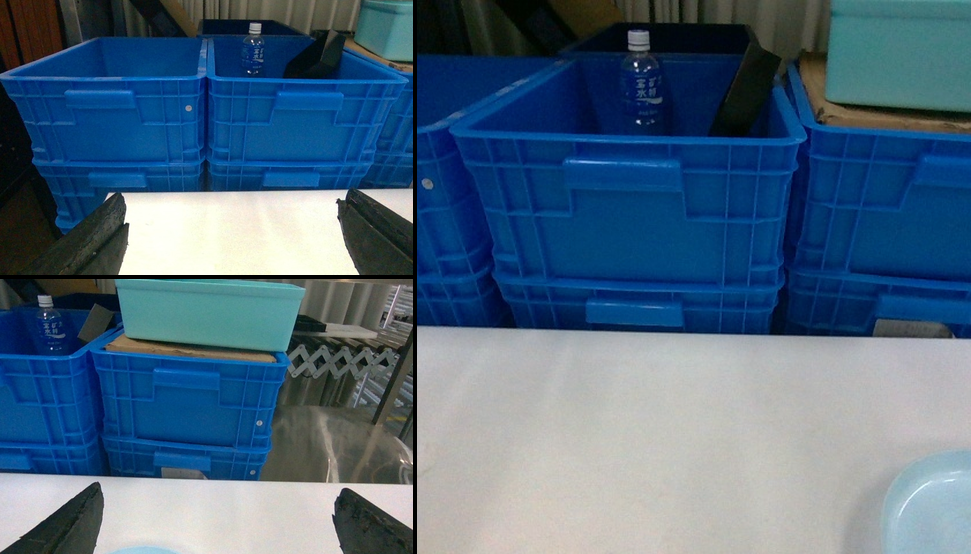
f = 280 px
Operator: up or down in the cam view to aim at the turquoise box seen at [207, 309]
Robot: up
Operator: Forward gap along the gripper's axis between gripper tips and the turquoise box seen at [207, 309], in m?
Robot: 0.425 metres
